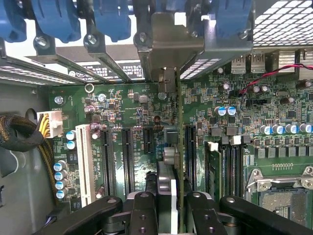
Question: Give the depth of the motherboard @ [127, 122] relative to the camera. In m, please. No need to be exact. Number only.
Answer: 0.19

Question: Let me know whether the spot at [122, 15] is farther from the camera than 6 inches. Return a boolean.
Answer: false

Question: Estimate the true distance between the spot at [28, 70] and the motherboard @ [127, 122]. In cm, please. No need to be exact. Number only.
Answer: 10

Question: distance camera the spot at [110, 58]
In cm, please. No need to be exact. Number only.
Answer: 9

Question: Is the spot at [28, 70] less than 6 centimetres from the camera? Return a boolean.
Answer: false

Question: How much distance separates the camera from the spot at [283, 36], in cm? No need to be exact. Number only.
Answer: 13

